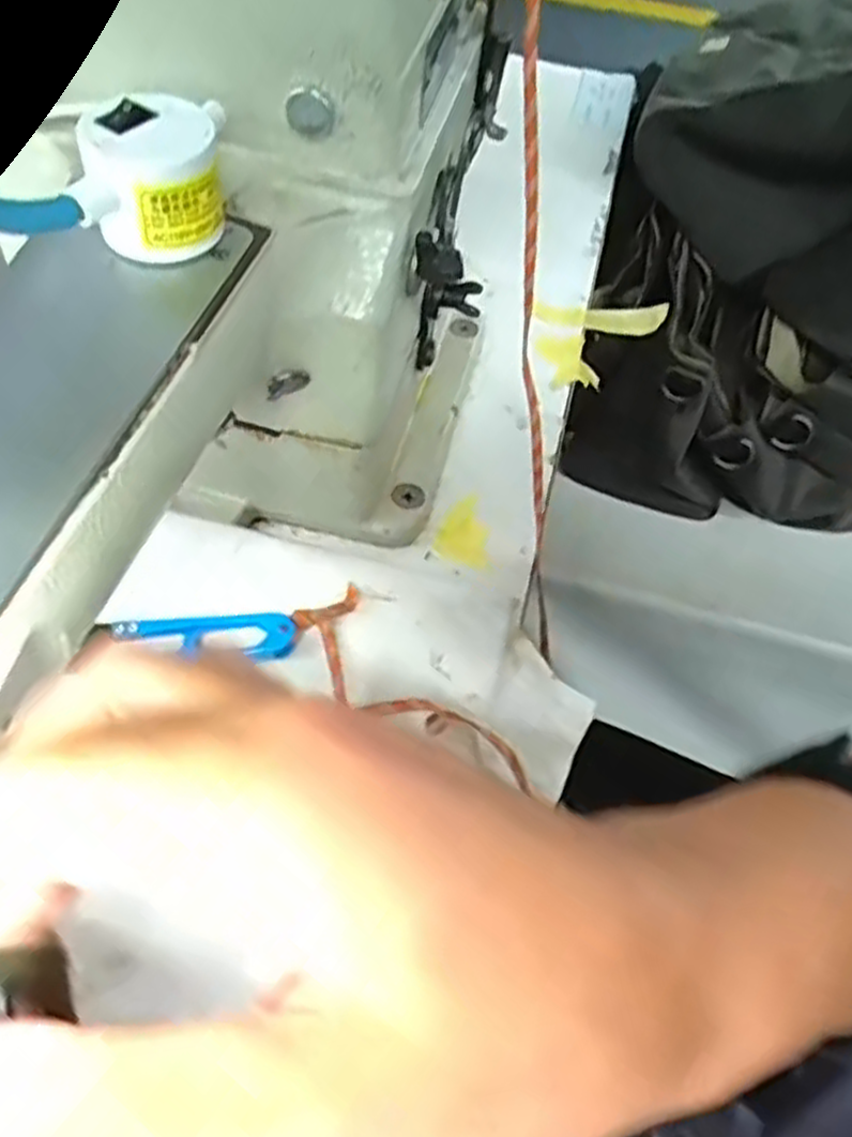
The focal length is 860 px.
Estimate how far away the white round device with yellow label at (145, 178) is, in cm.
23.9
